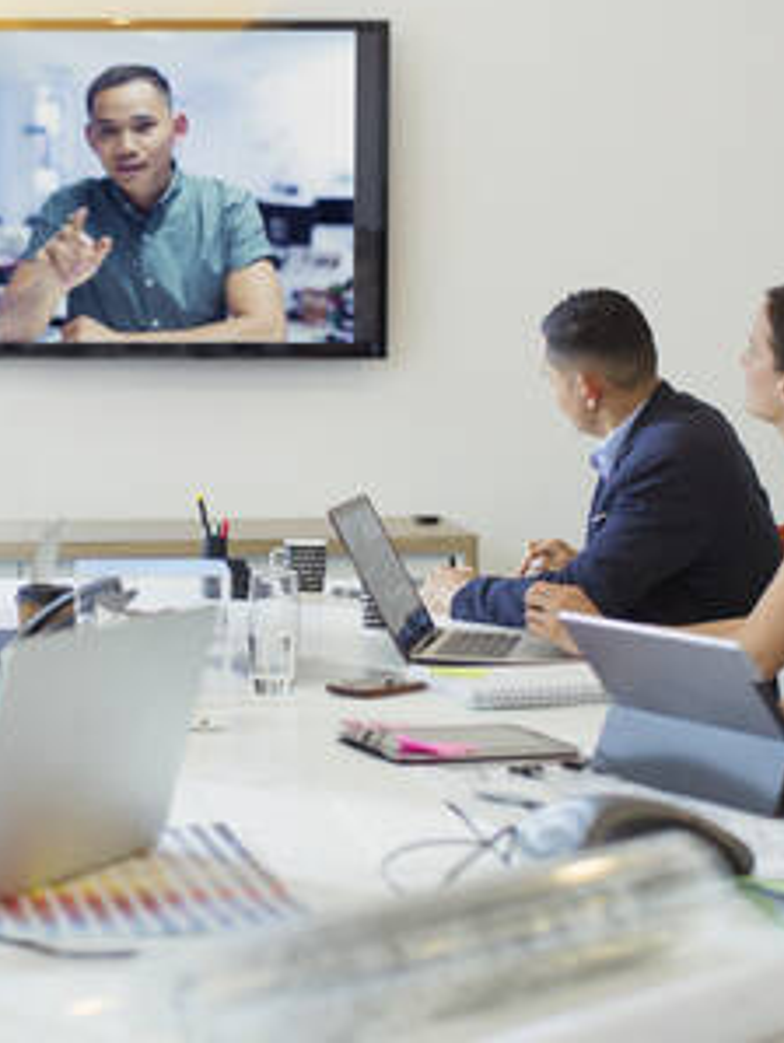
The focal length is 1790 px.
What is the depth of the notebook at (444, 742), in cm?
202.9
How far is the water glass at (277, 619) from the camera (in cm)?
245.7
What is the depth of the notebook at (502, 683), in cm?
236.5
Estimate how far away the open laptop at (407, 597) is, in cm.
284.2
